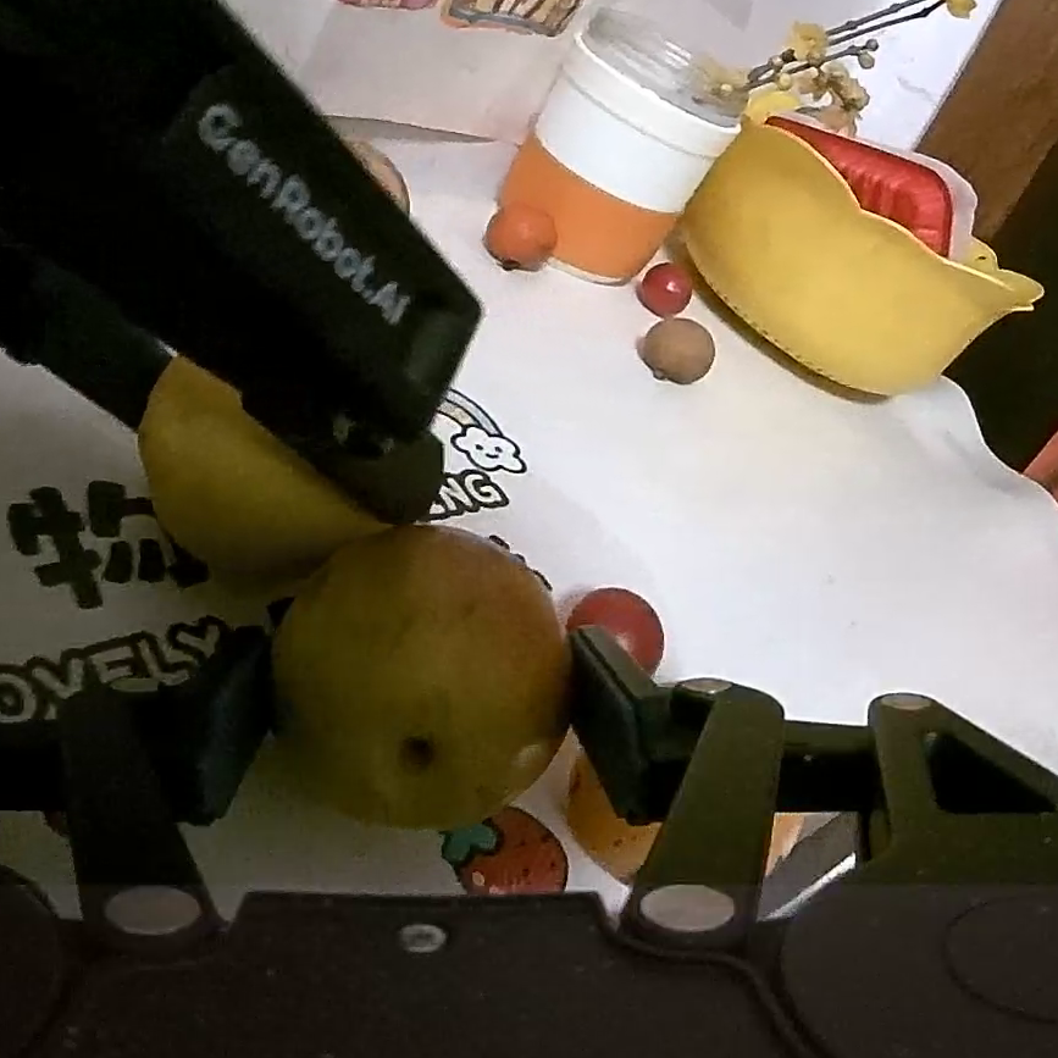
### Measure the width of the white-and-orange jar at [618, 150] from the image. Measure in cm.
7.5 cm.

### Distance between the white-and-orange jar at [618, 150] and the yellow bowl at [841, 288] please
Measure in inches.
4.9 in.

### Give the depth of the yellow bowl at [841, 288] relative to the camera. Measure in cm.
38.6 cm.

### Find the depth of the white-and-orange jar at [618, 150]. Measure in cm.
36.9 cm.

